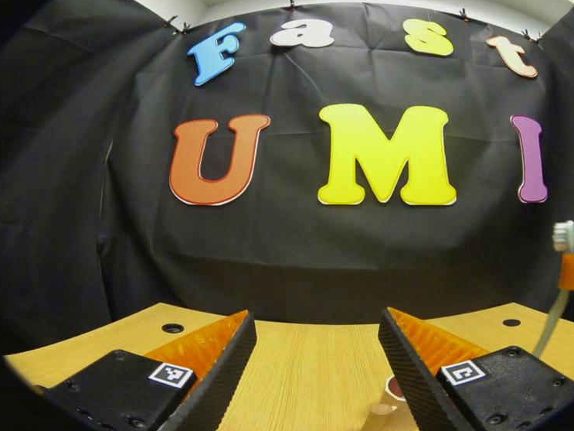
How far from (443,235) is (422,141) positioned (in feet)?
0.947

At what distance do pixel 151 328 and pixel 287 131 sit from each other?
64.0cm

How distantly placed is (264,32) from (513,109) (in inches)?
35.15

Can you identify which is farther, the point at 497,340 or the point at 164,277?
the point at 164,277

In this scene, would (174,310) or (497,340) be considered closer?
(497,340)

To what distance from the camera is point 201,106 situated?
2.206 feet

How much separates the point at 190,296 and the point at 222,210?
0.305 m

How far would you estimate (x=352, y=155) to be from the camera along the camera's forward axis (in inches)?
23.02

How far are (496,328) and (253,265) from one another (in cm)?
63.1

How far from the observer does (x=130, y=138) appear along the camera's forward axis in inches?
26.73

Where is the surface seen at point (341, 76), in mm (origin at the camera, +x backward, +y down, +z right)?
(-597, -458, 142)

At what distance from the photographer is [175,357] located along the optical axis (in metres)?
0.083

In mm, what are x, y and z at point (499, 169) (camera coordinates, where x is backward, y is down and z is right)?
(-499, -152, 597)

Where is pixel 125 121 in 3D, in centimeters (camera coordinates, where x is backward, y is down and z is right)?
(-68.7, -37.2, -59.5)

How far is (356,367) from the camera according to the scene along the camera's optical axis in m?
0.337

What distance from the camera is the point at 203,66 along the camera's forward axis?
685 millimetres

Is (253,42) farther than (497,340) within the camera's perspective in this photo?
Yes

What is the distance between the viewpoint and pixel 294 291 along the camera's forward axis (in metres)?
0.601

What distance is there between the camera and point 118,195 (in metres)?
0.666

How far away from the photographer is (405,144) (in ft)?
1.840

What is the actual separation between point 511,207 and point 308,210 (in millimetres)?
580
